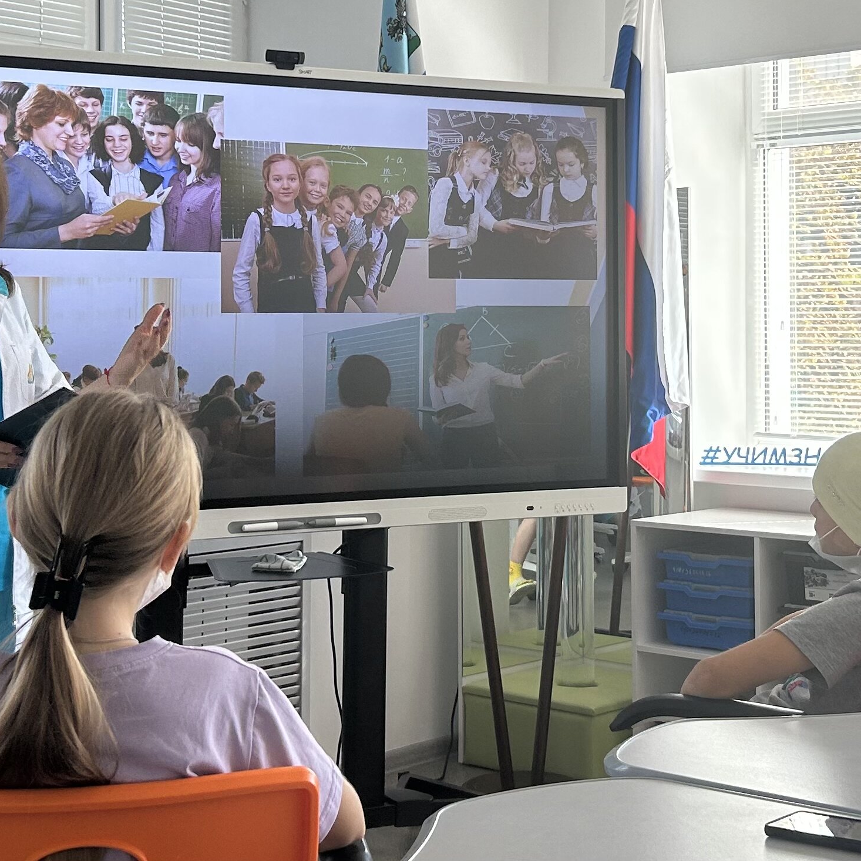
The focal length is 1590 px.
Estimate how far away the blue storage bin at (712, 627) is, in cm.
434.4
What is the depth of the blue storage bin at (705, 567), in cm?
438.7
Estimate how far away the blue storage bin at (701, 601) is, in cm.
436.3
